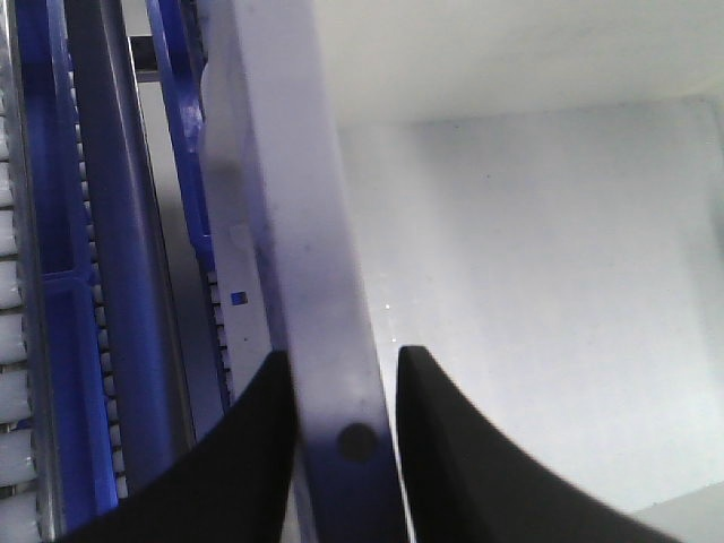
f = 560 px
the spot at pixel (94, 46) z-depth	0.370 metres
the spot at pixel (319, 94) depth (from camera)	0.104 metres
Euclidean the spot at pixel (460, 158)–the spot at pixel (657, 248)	0.150 metres
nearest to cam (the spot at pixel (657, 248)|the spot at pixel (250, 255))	the spot at pixel (250, 255)
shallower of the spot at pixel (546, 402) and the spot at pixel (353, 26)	the spot at pixel (353, 26)
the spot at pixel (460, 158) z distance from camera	0.351 metres
